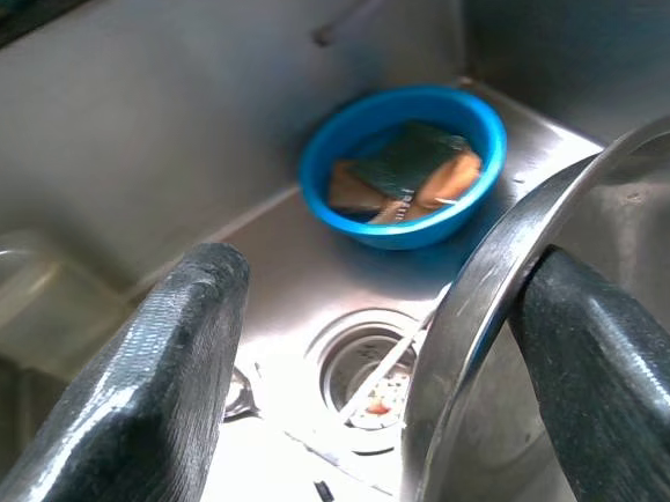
the spot at pixel [608, 248] depth (from camera) (inches):
5.8
the spot at pixel [454, 253] depth value (inches):
14.2
depth at the spot at pixel [129, 258] (inches):
15.9
range the spot at pixel [71, 167] to the spot at pixel [304, 312] (inches):
8.2
estimated 3D distance, the spot at pixel [129, 258] to the spot at pixel [296, 408] (inches):
7.9
the spot at pixel [565, 363] compared to the spot at pixel [304, 312], nearer:
spot at pixel [565, 363]
